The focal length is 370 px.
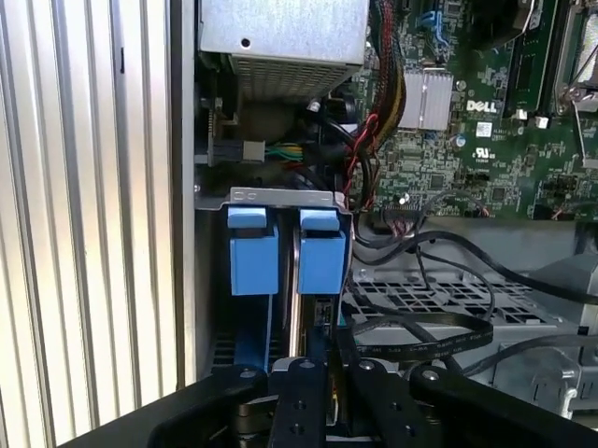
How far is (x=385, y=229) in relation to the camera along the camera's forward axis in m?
0.315

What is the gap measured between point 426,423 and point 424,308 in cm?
21.4

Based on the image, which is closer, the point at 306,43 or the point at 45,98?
the point at 306,43

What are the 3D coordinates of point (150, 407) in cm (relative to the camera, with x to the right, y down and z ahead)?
(-3.3, 4.0, 8.3)

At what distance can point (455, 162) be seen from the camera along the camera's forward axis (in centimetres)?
30.8

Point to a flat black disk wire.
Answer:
(441, 344)

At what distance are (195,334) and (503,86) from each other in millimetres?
301

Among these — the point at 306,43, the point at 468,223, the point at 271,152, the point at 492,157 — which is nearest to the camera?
the point at 306,43

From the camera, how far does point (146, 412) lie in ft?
0.266

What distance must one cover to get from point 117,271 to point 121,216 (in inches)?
1.87

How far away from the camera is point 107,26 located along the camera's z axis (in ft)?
0.900

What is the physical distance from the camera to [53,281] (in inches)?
11.96

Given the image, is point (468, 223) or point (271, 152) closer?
point (271, 152)

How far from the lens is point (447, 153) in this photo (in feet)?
1.002

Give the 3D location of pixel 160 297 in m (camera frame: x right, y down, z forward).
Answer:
(-0.120, 0.060, 0.321)

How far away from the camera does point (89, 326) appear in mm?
315

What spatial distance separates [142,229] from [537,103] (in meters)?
0.325

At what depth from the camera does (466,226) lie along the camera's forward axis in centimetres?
33.5
